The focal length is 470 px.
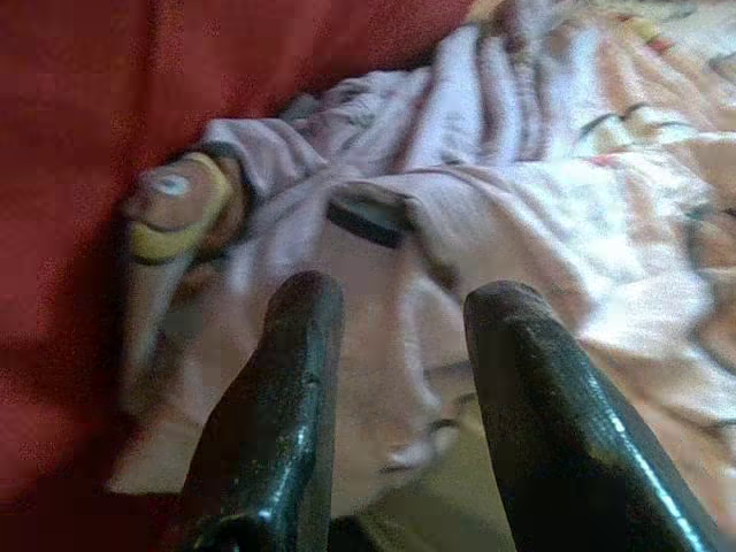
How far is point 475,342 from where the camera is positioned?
96 millimetres

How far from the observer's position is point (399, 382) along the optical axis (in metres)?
0.231

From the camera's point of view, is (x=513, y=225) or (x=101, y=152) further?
(x=513, y=225)

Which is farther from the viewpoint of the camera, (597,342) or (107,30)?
(597,342)

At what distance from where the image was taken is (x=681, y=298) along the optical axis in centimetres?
30.3

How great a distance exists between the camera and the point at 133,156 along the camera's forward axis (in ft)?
0.614

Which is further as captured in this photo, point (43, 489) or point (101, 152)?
point (43, 489)

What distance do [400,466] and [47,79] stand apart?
8.80 inches

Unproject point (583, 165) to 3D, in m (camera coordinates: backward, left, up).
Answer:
(-0.337, -0.160, 0.082)

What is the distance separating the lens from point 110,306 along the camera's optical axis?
218 mm

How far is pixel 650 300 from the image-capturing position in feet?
0.971

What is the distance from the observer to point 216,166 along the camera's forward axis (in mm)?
228

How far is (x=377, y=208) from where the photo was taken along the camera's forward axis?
23.3 cm

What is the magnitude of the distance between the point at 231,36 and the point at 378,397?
180mm

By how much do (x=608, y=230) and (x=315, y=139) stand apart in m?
0.211

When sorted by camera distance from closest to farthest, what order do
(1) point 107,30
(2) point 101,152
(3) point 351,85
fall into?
1. (1) point 107,30
2. (2) point 101,152
3. (3) point 351,85

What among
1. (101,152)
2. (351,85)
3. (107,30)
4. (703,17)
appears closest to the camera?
(107,30)

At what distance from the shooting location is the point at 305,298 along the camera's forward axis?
8.8 cm

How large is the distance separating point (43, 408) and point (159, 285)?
0.242ft

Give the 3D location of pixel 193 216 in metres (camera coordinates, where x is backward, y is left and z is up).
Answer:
(-0.208, 0.078, 0.027)

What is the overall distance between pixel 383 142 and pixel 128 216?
0.571ft

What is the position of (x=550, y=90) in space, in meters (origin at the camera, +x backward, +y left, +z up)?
(-0.499, -0.201, 0.203)
